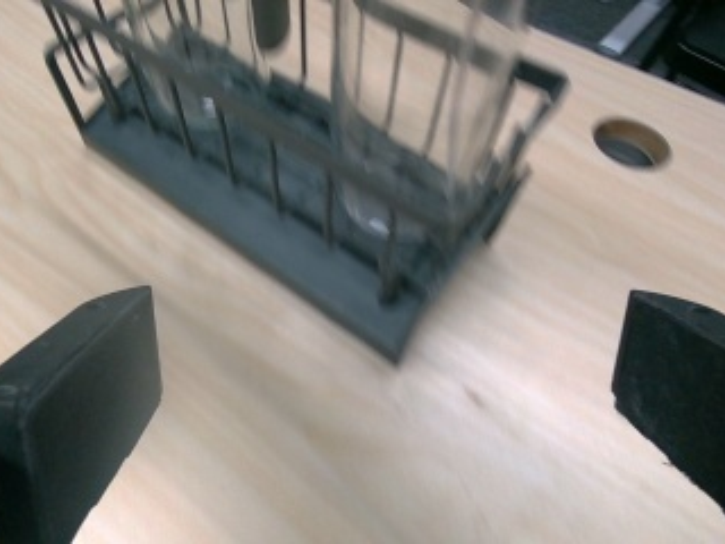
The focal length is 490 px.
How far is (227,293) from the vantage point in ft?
0.767

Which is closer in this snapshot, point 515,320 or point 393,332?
point 393,332

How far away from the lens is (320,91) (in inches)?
12.56

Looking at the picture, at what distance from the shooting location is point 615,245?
27.5cm

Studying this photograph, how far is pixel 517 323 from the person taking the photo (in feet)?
0.794

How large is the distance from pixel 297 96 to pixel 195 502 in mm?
234

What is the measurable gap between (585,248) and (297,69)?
0.706 ft

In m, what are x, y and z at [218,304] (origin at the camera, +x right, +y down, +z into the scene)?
(-0.069, 0.016, 0.231)

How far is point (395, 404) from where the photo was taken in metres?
0.213

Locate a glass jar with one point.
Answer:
(404,125)

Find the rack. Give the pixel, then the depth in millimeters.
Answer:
(313,193), 259 millimeters

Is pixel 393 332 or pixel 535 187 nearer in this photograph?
pixel 393 332

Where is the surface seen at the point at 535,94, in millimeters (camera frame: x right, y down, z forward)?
(118, -122, 343)

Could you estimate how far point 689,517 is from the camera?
0.659ft

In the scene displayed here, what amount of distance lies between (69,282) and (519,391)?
0.713 feet

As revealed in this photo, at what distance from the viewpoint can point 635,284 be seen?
0.262 m

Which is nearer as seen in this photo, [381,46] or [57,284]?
[381,46]

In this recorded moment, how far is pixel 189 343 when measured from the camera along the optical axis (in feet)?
0.719

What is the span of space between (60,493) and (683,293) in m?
0.289
